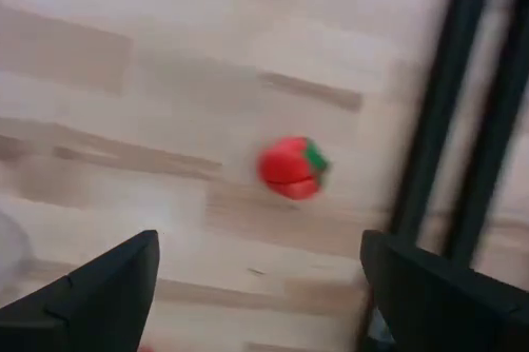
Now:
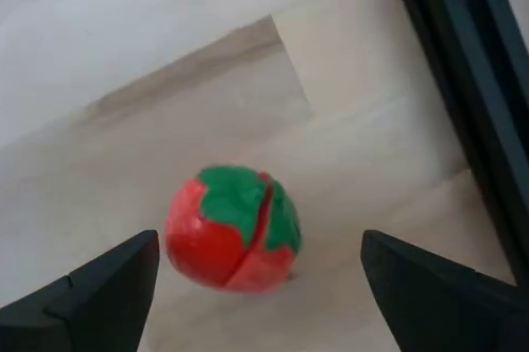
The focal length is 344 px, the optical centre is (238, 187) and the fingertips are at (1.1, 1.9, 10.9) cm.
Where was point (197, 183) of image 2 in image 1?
[303, 141]
